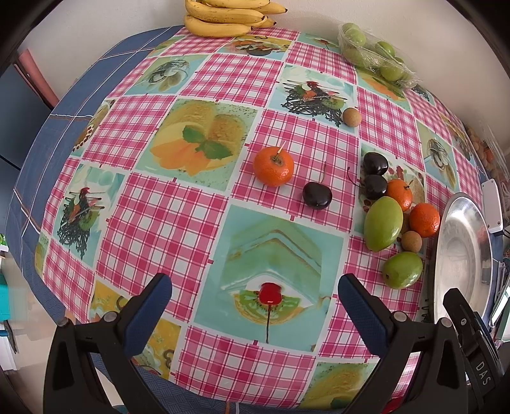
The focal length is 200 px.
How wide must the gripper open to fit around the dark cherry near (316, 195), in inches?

1.1 in

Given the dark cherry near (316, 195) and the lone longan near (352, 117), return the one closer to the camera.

The dark cherry

